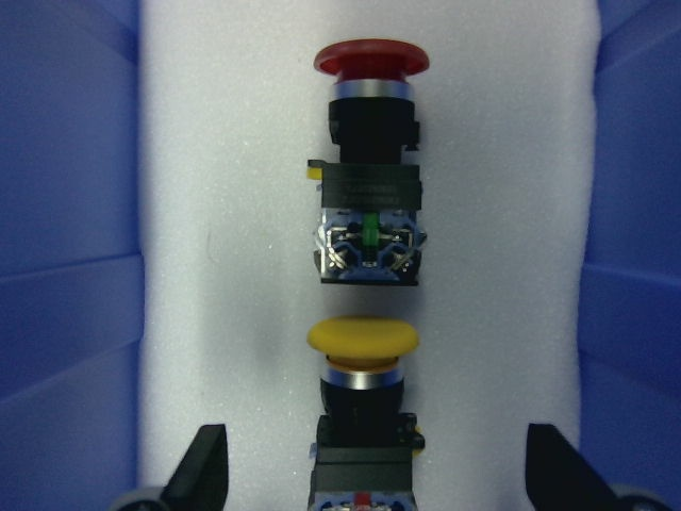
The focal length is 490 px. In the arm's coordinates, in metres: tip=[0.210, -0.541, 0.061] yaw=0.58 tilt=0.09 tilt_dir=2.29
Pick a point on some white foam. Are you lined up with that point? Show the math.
White foam: at (235, 96)
Spot straight below the gripper: (380, 426)
Error right in the image ≈ -0.052 m
Error up in the image ≈ 0.120 m
Image right, in the arm's axes = (cos(yaw), sin(yaw)) = (cos(0.58), sin(0.58)) = (0.836, 0.548)
Image up, in the arm's axes = (-sin(yaw), cos(yaw)) = (-0.548, 0.836)
Move = error right × image right + error up × image up = -0.052 × (0.836, 0.548) + 0.120 × (-0.548, 0.836) = (-0.109, 0.072) m
New position = tip + move = (0.210, -0.541) + (-0.109, 0.072) = (0.101, -0.469) m
Length of the move = √((-0.109)² + 0.072²) = 0.131 m
Lined up (within 0.02 m)? 0.131 ≥ 0.02, so no
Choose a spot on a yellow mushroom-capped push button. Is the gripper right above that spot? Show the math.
Yellow mushroom-capped push button: at (363, 338)
Spot straight below the gripper: (380, 426)
Error right in the image ≈ -0.006 m
Error up in the image ≈ 0.031 m
Image right, in the arm's axes = (cos(yaw), sin(yaw)) = (cos(0.58), sin(0.58)) = (0.836, 0.548)
Image up, in the arm's axes = (-sin(yaw), cos(yaw)) = (-0.548, 0.836)
Move = error right × image right + error up × image up = -0.006 × (0.836, 0.548) + 0.031 × (-0.548, 0.836) = (-0.022, 0.023) m
New position = tip + move = (0.210, -0.541) + (-0.022, 0.023) = (0.188, -0.518) m
Length of the move = √((-0.022)² + 0.023²) = 0.032 m
Lined up (within 0.02 m)? 0.032 ≥ 0.02, so no
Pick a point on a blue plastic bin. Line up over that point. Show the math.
Blue plastic bin: at (71, 277)
Spot straight below the gripper: (380, 426)
Error right in the image ≈ -0.092 m
Error up in the image ≈ 0.054 m
Image right, in the arm's axes = (cos(yaw), sin(yaw)) = (cos(0.58), sin(0.58)) = (0.836, 0.548)
Image up, in the arm's axes = (-sin(yaw), cos(yaw)) = (-0.548, 0.836)
Move = error right × image right + error up × image up = -0.092 × (0.836, 0.548) + 0.054 × (-0.548, 0.836) = (-0.107, -0.005) m
New position = tip + move = (0.210, -0.541) + (-0.107, -0.005) = (0.103, -0.546) m
Length of the move = √((-0.107)² + (-0.005)²) = 0.107 m
Already lined up (within 0.02 m)? 0.107 ≥ 0.02, so no
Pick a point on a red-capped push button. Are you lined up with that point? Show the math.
Red-capped push button: at (384, 59)
Spot straight below the gripper: (380, 426)
Error right in the image ≈ 0.003 m
Error up in the image ≈ 0.120 m
Image right, in the arm's axes = (cos(yaw), sin(yaw)) = (cos(0.58), sin(0.58)) = (0.836, 0.548)
Image up, in the arm's axes = (-sin(yaw), cos(yaw)) = (-0.548, 0.836)
Move = error right × image right + error up × image up = 0.003 × (0.836, 0.548) + 0.120 × (-0.548, 0.836) = (-0.063, 0.102) m
New position = tip + move = (0.210, -0.541) + (-0.063, 0.102) = (0.147, -0.439) m
Length of the move = √((-0.063)² + 0.102²) = 0.120 m
Lined up (within 0.02 m)? 0.120 ≥ 0.02, so no
